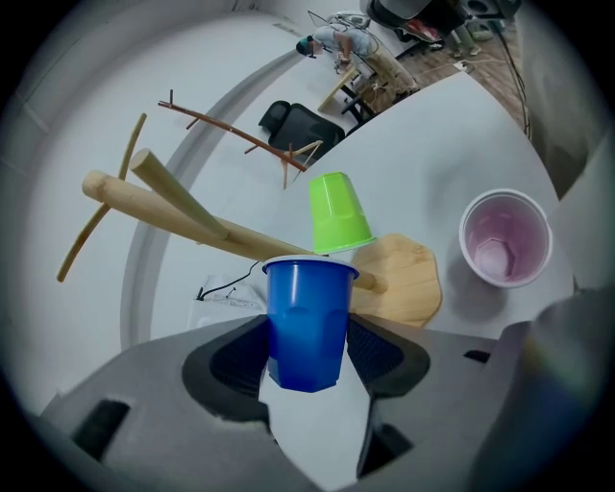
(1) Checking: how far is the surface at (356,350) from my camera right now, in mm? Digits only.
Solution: 73
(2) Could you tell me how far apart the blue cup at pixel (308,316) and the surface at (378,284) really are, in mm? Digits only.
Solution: 130
